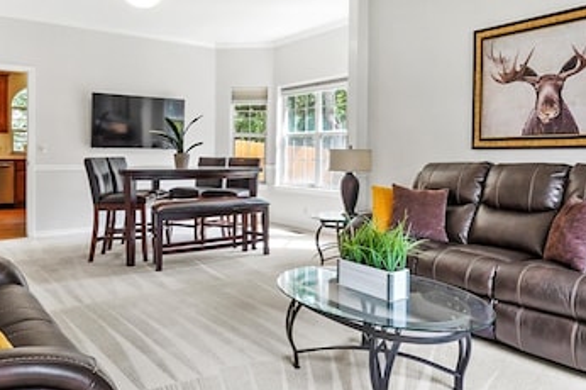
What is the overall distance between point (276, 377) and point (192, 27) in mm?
5759

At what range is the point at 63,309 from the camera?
3.68 metres

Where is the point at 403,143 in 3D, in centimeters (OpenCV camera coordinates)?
(109, -51, 490)

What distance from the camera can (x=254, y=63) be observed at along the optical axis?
804 cm

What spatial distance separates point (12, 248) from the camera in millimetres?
6049

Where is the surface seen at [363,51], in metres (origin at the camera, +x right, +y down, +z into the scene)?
(0.74, -1.49, 5.21)

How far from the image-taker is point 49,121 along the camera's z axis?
6.85m

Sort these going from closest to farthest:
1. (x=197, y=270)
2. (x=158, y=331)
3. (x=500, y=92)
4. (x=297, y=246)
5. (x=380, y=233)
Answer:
1. (x=380, y=233)
2. (x=158, y=331)
3. (x=500, y=92)
4. (x=197, y=270)
5. (x=297, y=246)

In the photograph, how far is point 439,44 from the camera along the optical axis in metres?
4.47

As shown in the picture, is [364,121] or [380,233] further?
[364,121]

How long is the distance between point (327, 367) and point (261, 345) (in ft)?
1.57

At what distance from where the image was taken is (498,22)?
395cm

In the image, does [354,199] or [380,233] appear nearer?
[380,233]

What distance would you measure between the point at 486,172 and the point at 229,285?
88.0 inches

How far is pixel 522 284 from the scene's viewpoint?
2688mm

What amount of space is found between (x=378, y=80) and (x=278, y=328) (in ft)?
9.60

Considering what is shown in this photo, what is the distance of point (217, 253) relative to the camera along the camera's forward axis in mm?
5587

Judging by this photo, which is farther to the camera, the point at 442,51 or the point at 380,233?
the point at 442,51

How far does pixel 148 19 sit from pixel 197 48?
4.39 ft

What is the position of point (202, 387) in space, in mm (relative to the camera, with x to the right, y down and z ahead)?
(-415, 892, 2472)

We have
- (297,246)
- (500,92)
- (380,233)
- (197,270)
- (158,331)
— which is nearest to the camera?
(380,233)

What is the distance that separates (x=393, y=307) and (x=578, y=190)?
1.67 meters

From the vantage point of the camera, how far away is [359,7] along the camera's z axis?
16.9 ft
